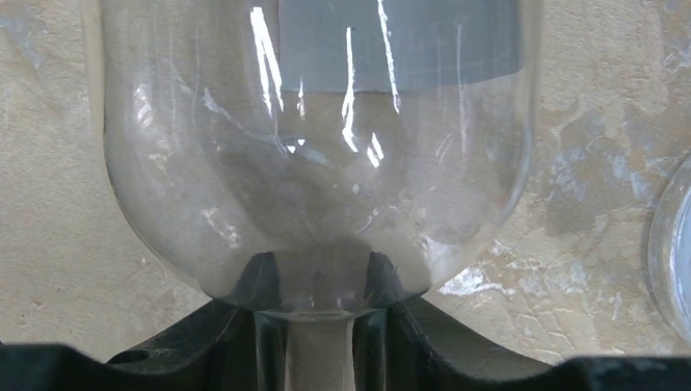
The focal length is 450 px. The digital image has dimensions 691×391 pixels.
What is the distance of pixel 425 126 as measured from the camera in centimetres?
15.0

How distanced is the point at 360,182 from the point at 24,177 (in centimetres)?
10.9

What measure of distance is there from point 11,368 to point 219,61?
0.12 meters

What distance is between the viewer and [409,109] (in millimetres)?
148

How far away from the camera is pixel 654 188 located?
0.537 feet

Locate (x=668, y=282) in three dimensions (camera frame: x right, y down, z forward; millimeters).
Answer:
(108, 29, 154)

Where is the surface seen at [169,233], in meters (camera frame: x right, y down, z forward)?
(-0.057, 0.012, 0.144)

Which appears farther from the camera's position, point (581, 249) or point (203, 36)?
point (581, 249)

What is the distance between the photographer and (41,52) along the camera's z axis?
139 mm

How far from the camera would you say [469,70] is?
150mm

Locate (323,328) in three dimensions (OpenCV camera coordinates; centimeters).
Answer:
(-0.6, 3.5, 11.7)

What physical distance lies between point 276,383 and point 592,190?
0.12 m

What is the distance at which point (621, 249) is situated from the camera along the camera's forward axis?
6.45 inches

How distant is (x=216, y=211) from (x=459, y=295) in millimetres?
88

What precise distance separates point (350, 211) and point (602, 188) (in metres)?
0.09

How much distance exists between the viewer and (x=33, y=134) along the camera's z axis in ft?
0.46

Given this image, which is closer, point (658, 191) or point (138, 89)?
point (138, 89)

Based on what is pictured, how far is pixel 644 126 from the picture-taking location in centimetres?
16.1

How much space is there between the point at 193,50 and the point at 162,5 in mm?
16

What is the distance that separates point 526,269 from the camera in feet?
0.53
